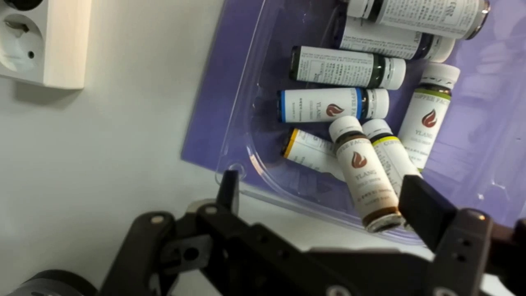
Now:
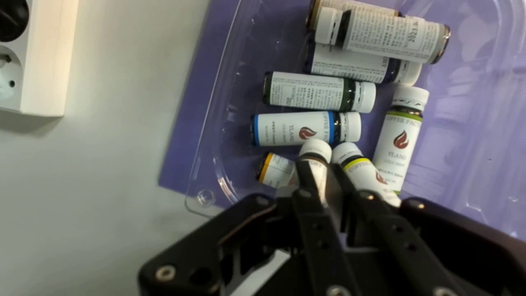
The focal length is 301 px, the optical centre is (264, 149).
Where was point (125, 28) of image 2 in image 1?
out of view
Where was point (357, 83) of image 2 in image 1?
[387, 59]
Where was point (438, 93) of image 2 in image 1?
[467, 70]
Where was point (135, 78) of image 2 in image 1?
[156, 50]
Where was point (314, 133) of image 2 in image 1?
[342, 110]
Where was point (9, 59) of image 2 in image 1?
[26, 29]
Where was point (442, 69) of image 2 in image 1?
[473, 46]
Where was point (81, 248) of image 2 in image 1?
[106, 220]
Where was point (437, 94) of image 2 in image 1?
[465, 72]
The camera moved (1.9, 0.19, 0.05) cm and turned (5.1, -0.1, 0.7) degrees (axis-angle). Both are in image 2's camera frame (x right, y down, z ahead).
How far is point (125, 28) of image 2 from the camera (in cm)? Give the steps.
Same point in image 1: out of view, so can't triangulate
Depth by eye ≈ 24.8 cm
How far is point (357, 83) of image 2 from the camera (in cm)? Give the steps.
Same point in image 1: (387, 59)
Lens distortion: small
With the camera's turn undone = (387, 59) rotated by (-5.1, 0.1, -0.7) degrees = (384, 86)
Parallax in x = 384 - 357 = 27 px
Pixels from centre = 384 - 264 = 120 px
Depth = (focal length * move right - pixels from centre * move ahead) / parallax = (301 * 1.9 - 120 * 0.05) / 27 = (571.9 - 6) / 27 = 565.9 / 27 = 21.0 cm
